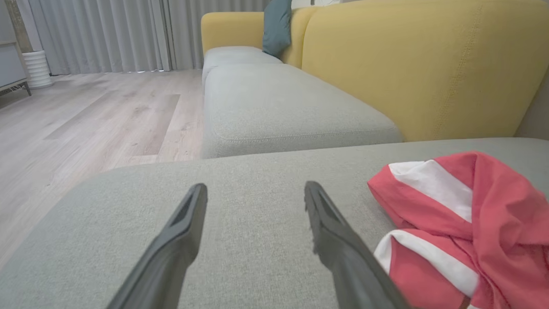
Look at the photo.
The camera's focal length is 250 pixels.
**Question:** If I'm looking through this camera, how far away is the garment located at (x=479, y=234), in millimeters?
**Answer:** 208 mm

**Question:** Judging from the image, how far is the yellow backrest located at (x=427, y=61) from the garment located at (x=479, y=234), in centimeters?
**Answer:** 64.1 cm

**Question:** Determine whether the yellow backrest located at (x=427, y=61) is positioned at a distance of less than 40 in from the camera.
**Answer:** yes

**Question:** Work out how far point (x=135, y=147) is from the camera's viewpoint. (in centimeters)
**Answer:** 131.5 cm

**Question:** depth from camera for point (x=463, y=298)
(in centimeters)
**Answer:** 19.7 cm

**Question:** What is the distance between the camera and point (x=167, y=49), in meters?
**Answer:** 3.331 m

